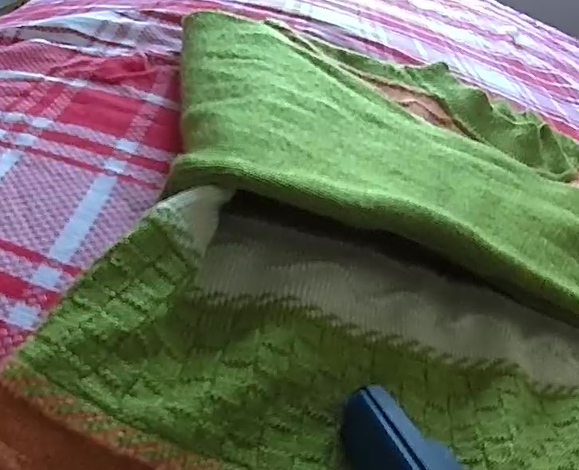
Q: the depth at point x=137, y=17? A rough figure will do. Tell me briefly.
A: I'd estimate 28 centimeters.
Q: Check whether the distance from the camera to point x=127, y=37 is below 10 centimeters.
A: no
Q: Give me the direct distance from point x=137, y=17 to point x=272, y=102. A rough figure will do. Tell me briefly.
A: Around 17 centimeters, point to point.
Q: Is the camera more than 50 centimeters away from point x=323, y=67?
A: no
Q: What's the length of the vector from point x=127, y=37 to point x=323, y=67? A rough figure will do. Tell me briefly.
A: Straight line: 11 centimeters.
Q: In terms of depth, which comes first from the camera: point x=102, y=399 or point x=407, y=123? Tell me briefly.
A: Point x=102, y=399 is closest.
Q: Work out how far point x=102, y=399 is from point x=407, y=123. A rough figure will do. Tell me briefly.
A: Roughly 19 centimeters in a straight line.
